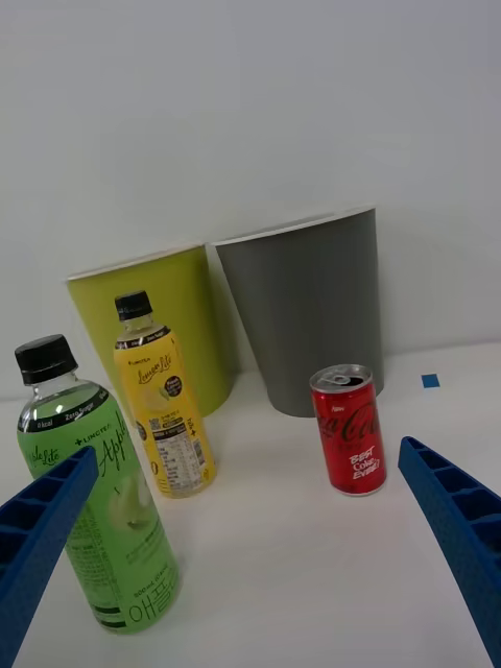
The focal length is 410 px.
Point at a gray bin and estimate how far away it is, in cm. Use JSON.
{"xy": [300, 300], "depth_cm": 45.0}
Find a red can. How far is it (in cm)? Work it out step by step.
Position in the image: (344, 404)
Opposite edges: (338, 365), (360, 494)
Apparent size = √((360 - 338)² + (494 - 365)²) = 131 px
Actual size ≈ 11.3 cm
Distance = focal length × actual size / apparent size = 410 × 11.3 / 131 = 35.4 cm
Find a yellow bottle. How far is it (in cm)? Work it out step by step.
Position in the image: (150, 367)
Opposite edges: (126, 295), (194, 492)
Apparent size = √((194 - 126)² + (492 - 295)²) = 208 px
Actual size ≈ 20.6 cm
Distance = focal length × actual size / apparent size = 410 × 20.6 / 208 = 40.6 cm
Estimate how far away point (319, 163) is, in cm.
56.7
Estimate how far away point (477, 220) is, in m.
0.549
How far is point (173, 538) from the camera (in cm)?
35.9
